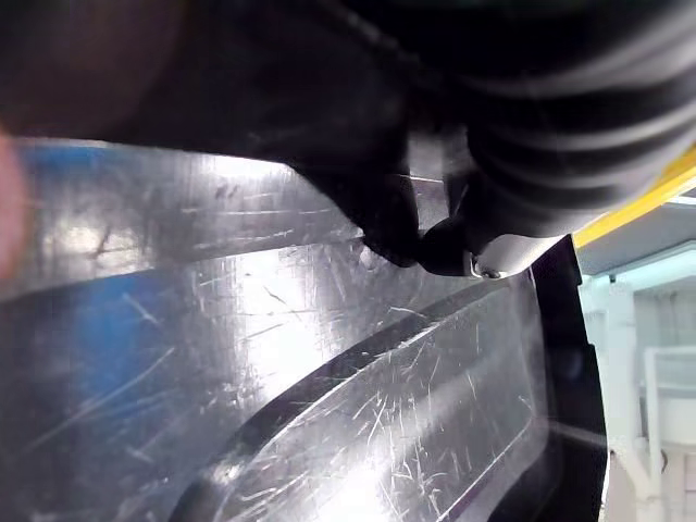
> does the surface at column 302, row 36 sit closer to the lens than the surface at column 327, row 317 does
A) Yes
B) No
A
> does the surface at column 203, row 114 sit closer to the lens than the surface at column 388, row 317 does
A) No
B) Yes
B
> does the surface at column 436, row 355 sit closer to the lens than the surface at column 181, row 246 does
A) Yes
B) No
B
> Tell me the distance between the camera and the surface at column 263, row 138.
A) 0.13 m
B) 0.07 m
B
> dist the surface at column 388, row 317 to the surface at column 263, row 138?
A) 0.03 m
B) 0.06 m
B
> What is the direct line distance between the surface at column 436, row 355 and the surface at column 302, row 36?
A) 0.01 m
B) 0.04 m
C) 0.02 m
D) 0.10 m
D
> The surface at column 327, row 317 from the surface at column 203, row 114, distance?
A) 0.03 m
B) 0.06 m
B
